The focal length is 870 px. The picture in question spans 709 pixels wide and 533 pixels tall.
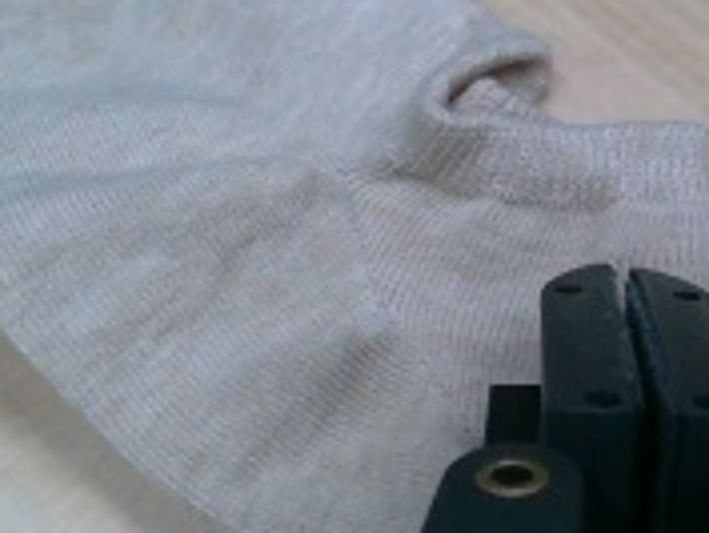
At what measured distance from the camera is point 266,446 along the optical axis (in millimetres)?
96

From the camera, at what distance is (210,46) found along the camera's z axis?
5.43 inches

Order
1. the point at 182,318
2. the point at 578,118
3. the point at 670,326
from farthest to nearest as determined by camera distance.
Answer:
the point at 578,118
the point at 182,318
the point at 670,326

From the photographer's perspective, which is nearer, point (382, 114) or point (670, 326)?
point (670, 326)

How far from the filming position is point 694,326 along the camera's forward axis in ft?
0.270

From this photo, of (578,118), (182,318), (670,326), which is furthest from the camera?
(578,118)

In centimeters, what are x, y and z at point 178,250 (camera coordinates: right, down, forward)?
(-2.0, -0.2, 11.0)

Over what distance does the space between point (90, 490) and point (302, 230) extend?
0.134ft

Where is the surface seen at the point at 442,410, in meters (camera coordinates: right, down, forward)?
(0.010, 0.016, 0.096)

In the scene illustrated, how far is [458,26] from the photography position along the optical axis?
131mm

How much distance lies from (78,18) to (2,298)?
5.3 centimetres

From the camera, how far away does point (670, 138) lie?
0.113 meters

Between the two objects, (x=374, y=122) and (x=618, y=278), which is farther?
(x=374, y=122)

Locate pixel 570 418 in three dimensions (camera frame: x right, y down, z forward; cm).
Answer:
(1.8, 1.3, 7.2)

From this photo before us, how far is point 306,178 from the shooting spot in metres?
0.114

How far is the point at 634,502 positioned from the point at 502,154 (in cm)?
5.3

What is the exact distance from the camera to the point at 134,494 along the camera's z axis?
104 millimetres

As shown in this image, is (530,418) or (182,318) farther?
(182,318)

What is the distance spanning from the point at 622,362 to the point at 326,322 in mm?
37

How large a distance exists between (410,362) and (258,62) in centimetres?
5.7

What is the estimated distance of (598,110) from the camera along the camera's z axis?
5.20 inches

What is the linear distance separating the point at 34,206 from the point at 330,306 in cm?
3.9

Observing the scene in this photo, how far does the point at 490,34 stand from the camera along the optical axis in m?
0.130
